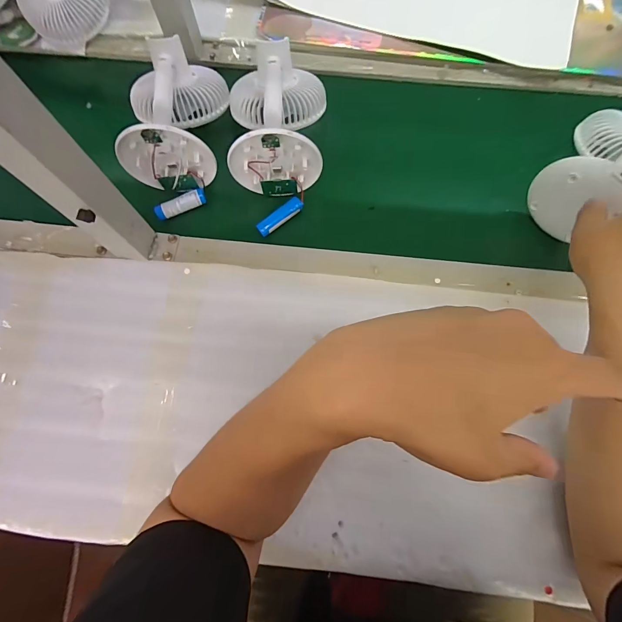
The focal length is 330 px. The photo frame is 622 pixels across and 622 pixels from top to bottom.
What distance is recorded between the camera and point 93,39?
0.516m

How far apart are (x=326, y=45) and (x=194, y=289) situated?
1.389 feet

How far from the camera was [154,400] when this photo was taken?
363 millimetres

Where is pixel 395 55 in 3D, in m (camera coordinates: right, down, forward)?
(0.129, -0.390, 0.504)

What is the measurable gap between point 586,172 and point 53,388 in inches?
24.72

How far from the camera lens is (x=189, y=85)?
434 mm

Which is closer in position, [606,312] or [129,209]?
[606,312]

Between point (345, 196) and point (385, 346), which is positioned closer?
point (385, 346)

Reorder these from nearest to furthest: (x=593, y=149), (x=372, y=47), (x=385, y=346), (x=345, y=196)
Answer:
1. (x=385, y=346)
2. (x=593, y=149)
3. (x=372, y=47)
4. (x=345, y=196)

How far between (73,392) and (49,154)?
0.847ft

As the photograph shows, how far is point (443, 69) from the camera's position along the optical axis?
505mm

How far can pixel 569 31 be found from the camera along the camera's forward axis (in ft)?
1.647

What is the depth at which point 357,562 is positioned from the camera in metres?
0.323

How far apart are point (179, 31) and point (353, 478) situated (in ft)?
2.041

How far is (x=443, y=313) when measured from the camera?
0.161 metres

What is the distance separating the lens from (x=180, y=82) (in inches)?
16.71

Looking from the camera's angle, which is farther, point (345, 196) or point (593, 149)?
point (345, 196)

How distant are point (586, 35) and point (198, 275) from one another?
0.710 m

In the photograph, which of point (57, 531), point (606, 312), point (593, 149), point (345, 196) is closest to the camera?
point (606, 312)

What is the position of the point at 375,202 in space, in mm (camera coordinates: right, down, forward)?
(127, -215, 652)

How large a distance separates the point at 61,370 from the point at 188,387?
0.155m

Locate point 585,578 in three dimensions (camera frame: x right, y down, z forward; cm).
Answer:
(23.8, 23.3, 28.6)

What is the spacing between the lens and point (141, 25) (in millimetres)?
540
